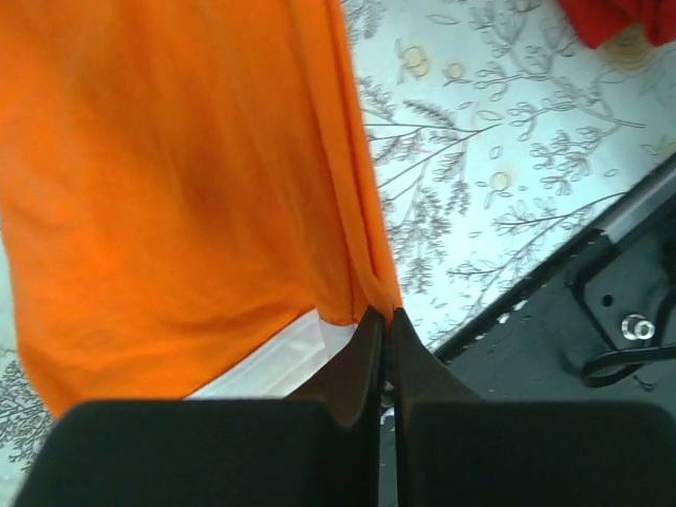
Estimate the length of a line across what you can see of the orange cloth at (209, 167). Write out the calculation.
Physical size ≈ 14.5 cm
Opposite edges: (0, 211), (363, 136)
Apparent size = √((363 - 0)² + (211 - 136)²) = 371 px
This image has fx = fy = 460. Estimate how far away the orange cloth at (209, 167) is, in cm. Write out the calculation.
Depth = focal length × physical size / apparent size = 460 × 14.5 / 371 = 18.0 cm
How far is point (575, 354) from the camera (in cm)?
23.3
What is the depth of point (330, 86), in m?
0.167
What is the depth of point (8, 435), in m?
0.195
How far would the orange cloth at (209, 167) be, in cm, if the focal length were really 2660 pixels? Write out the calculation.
Depth = focal length × physical size / apparent size = 2660 × 14.5 / 371 = 104.0 cm
